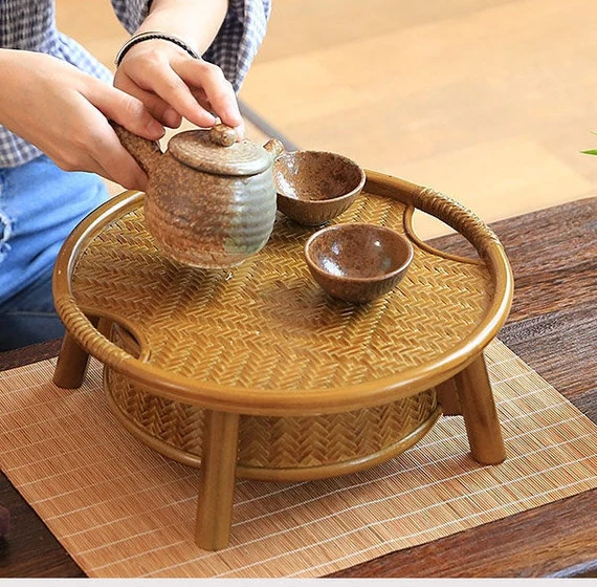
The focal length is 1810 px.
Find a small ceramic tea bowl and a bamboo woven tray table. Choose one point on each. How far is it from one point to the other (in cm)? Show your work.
Small ceramic tea bowl: at (357, 260), depth: about 130.2 cm
Bamboo woven tray table: at (283, 347), depth: about 121.5 cm
Offset in the image plane: about 8.0 cm
Depth offset = 130.2 - 121.5 = 8.7 cm
Straight-line distance = sqrt(offset in the image plane^2 + depth offset^2) = sqrt(8.0^2 + 8.7^2) = 11.8 cm
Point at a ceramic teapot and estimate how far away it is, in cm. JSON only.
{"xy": [207, 195], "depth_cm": 121.4}
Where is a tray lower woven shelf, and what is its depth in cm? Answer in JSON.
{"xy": [273, 434], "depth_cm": 122.9}
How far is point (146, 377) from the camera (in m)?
1.167
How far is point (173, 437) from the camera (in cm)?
125.5
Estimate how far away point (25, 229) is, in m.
1.505
